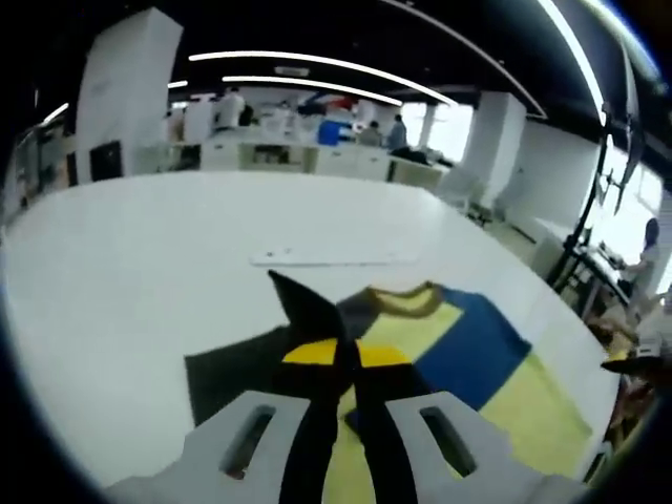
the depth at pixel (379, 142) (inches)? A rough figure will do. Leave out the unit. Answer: 165
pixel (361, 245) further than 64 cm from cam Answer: no
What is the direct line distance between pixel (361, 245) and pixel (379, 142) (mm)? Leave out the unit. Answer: 4357
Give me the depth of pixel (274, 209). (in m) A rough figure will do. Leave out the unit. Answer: 0.52
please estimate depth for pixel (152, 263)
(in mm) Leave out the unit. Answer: 267
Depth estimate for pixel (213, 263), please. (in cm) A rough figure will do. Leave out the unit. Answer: 31
